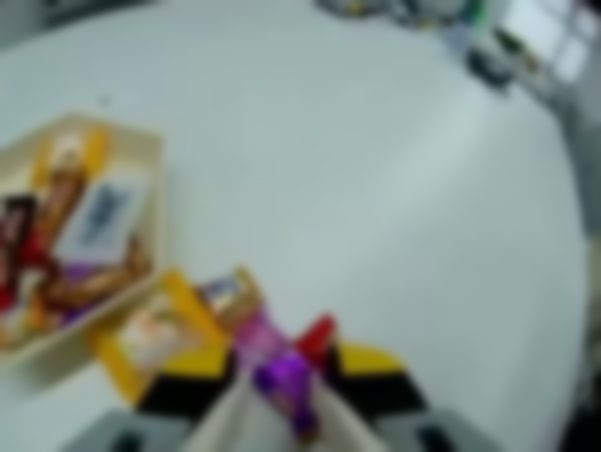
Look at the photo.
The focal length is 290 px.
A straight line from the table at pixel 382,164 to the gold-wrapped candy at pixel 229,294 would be 20 cm long.
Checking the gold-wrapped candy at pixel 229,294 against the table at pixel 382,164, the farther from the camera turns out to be the table.
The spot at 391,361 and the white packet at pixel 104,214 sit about 18 cm from each other.
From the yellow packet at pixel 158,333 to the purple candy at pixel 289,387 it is 7 cm.
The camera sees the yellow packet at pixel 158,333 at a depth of 13 cm.
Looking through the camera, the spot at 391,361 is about 9 cm away.
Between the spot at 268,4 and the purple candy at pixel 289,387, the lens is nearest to the purple candy at pixel 289,387.
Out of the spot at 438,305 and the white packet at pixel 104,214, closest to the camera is the white packet at pixel 104,214.
